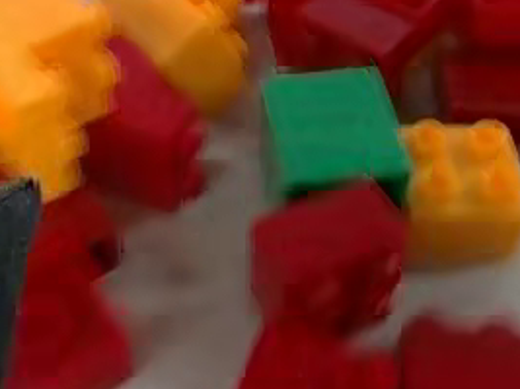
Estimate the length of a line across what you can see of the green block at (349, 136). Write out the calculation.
Physical size ≈ 3.5 cm
Edge pixels: (263, 136), (402, 136)
Size in the image = 402 - 263 = 139 px
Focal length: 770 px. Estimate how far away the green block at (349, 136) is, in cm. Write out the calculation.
Depth = focal length × physical size / size in the image = 770 × 3.5 / 139 = 19.4 cm
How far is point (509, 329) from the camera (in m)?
0.168
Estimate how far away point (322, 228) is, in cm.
17.2
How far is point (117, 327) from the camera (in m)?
0.171
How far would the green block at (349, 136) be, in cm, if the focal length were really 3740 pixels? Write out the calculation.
Depth = focal length × physical size / size in the image = 3740 × 3.5 / 139 = 94.2 cm
